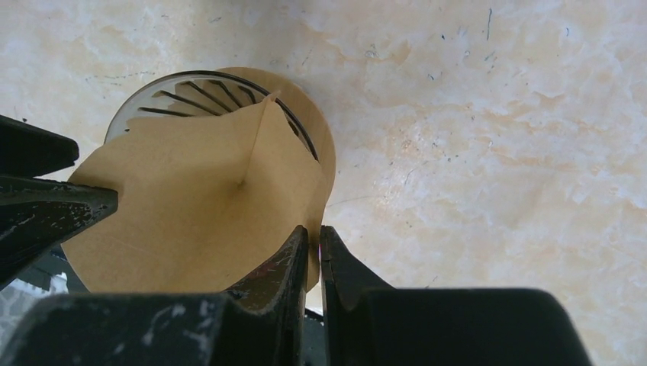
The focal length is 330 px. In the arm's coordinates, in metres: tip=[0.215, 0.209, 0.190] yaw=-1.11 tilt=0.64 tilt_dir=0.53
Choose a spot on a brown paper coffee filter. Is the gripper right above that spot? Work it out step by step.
Brown paper coffee filter: pixel (217, 178)
Spot straight below the gripper: (328, 164)
Error right in the image ~ -0.048 m
Error up in the image ~ 0.020 m, ignoring height (the point only appears below the landing spot because of the viewpoint)
Image right, in the arm's axes = (cos(yaw), sin(yaw)) = (cos(-1.11), sin(-1.11)) = (0.445, -0.896)
Image up, in the arm's axes = (-sin(yaw), cos(yaw)) = (0.896, 0.445)
Move = error right * image right + error up * image up = -0.048 * (0.445, -0.896) + 0.020 * (0.896, 0.445) = (-0.003, 0.052) m
Target = tip + move = (0.215, 0.209) + (-0.003, 0.052) = (0.212, 0.261) m
Distance to move = sqrt((-0.003)**2 + 0.052**2) = 0.052 m
Lined up (within 0.02 m)? 0.052 >= 0.02, so no
